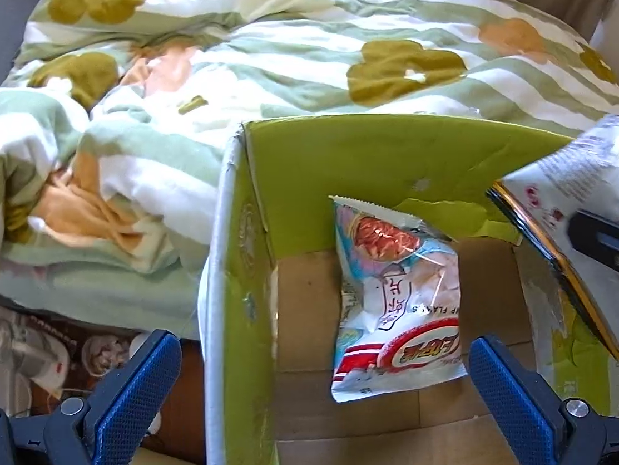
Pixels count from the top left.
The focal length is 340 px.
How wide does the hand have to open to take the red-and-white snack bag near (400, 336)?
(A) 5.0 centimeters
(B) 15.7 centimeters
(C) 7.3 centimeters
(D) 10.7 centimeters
(C) 7.3 centimeters

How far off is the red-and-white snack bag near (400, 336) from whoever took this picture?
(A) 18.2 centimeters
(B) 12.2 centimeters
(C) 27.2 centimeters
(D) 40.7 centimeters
(A) 18.2 centimeters

